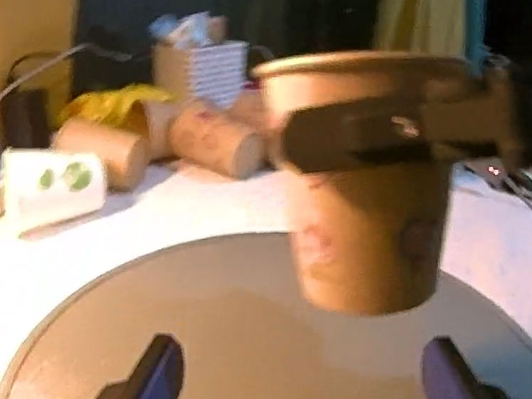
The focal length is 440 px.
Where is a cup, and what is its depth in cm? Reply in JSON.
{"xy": [208, 139], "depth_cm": 42.7}
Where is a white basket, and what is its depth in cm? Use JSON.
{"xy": [213, 75], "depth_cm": 54.4}
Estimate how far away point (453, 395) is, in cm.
9.5
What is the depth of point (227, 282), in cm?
29.4
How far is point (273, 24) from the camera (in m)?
1.190
